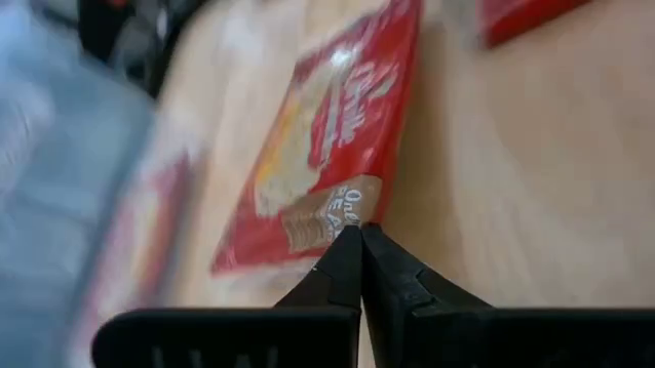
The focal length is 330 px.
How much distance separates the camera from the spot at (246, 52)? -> 13.3 in
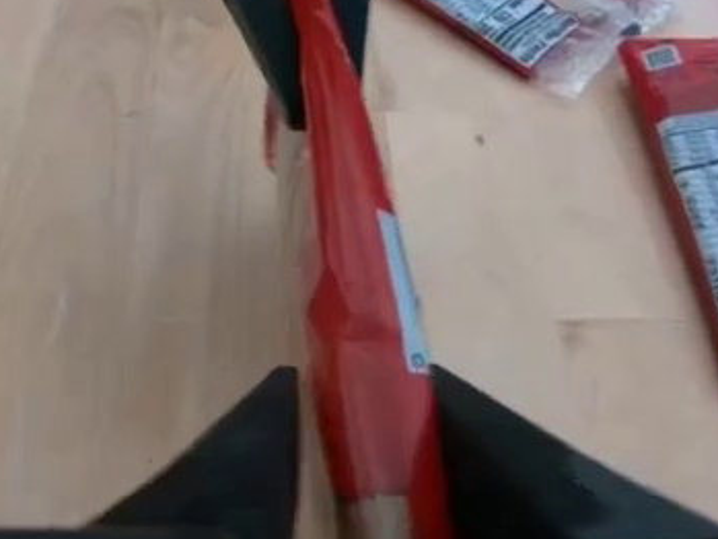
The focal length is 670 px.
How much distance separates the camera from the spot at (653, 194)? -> 10.5 in
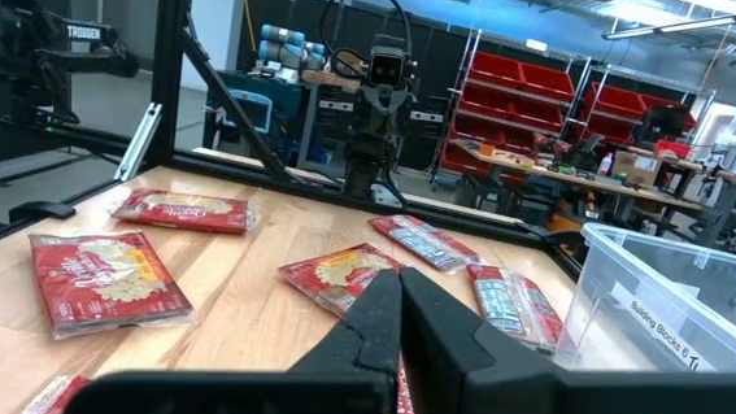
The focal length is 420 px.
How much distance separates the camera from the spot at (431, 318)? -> 3.0 in
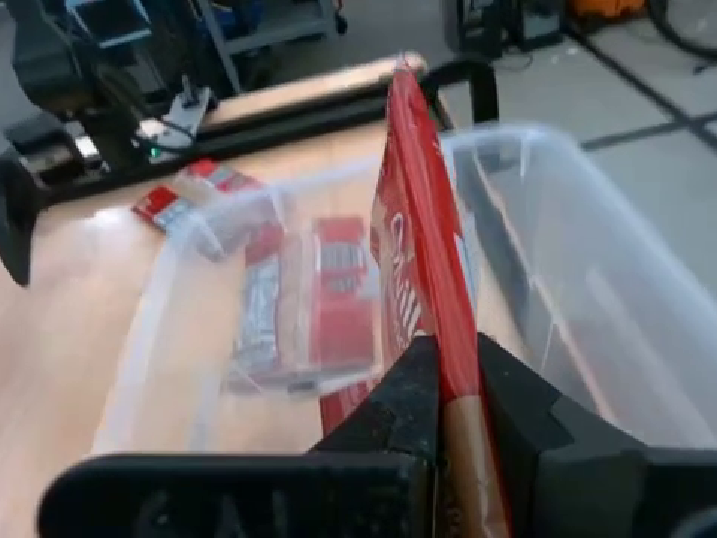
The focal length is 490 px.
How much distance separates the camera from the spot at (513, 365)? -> 3.4 in
